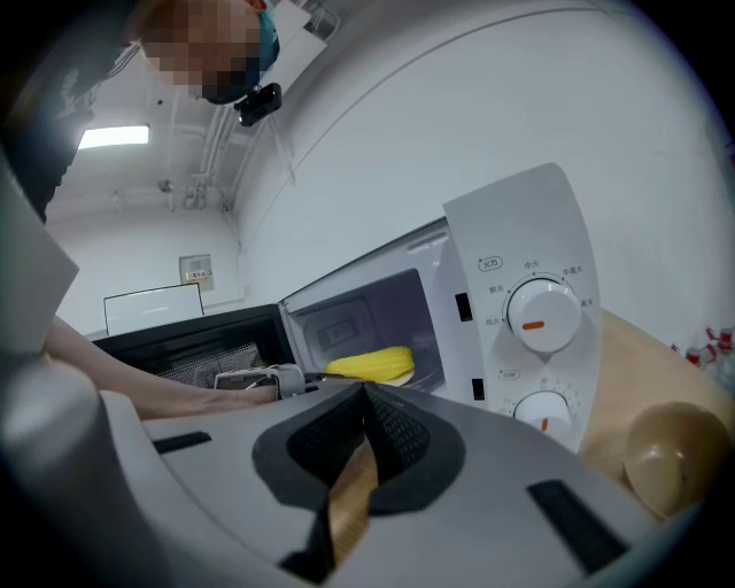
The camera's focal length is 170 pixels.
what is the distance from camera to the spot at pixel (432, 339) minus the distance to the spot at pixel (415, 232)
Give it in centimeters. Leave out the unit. 27.3
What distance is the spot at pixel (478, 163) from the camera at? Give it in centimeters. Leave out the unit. 46.2
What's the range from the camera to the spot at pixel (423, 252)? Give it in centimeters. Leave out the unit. 13.9
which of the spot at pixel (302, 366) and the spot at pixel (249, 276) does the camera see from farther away spot at pixel (249, 276)
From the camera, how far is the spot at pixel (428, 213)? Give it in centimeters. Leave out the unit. 61.3
